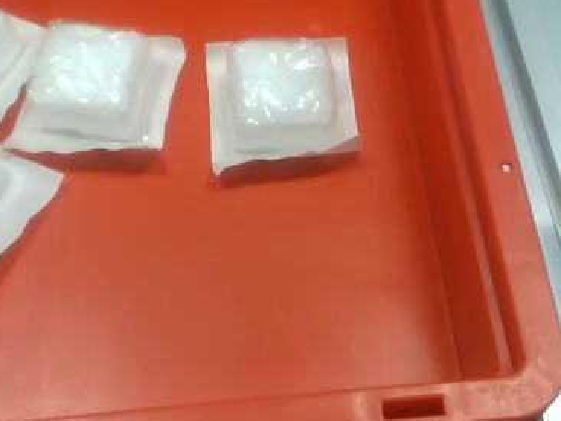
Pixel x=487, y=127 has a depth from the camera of 36.6 cm.
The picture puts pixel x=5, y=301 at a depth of 41.3 cm.
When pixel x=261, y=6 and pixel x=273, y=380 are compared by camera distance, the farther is pixel x=261, y=6.
